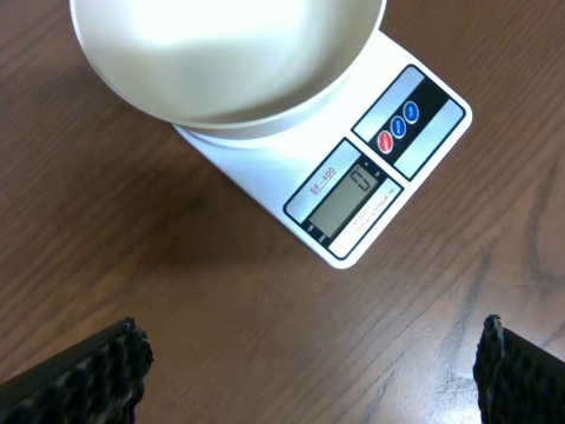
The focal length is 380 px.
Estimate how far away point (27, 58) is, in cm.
30.7
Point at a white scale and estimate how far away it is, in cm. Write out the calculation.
Position in the image: (333, 172)
Edges: (259, 202), (397, 44)
Apparent size = √((397 - 259)² + (202 - 44)²) = 210 px
Physical size ≈ 15.0 cm
Depth = focal length × physical size / apparent size = 380 × 15.0 / 210 = 27.1 cm
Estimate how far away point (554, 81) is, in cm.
28.8
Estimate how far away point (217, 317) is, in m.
0.268
